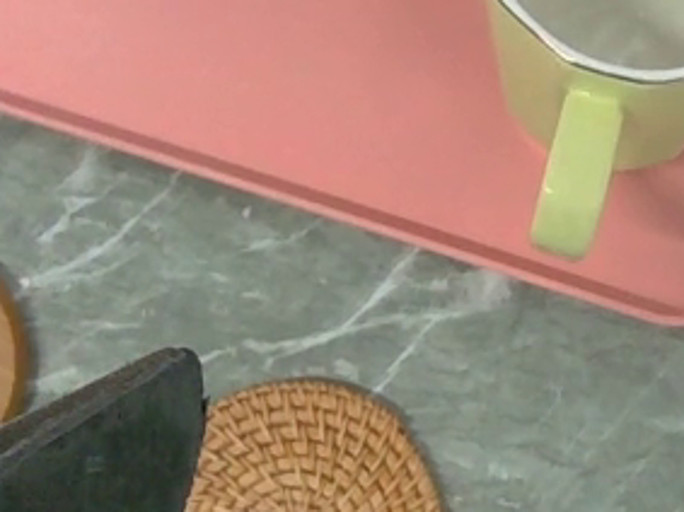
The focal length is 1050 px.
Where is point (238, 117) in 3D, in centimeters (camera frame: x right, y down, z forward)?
(-3.3, -4.7, 36.4)

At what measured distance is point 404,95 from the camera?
1.172 feet

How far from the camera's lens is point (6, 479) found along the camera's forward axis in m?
0.105

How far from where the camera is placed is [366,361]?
343mm

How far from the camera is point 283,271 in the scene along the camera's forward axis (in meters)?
0.353

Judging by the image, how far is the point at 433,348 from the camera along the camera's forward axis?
340mm

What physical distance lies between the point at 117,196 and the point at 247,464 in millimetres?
100

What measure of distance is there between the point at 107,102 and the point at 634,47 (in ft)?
0.583

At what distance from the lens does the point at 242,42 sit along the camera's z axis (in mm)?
369

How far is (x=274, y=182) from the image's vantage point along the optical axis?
1.171 ft

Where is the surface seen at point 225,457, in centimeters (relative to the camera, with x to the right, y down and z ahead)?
(-3.4, 6.3, 33.9)

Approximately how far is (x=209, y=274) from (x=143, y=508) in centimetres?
22.2

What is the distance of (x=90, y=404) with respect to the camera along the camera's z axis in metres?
0.127

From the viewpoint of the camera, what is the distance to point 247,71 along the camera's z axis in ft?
1.204

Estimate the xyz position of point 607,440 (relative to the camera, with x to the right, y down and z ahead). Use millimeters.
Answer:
(85, 59, 326)
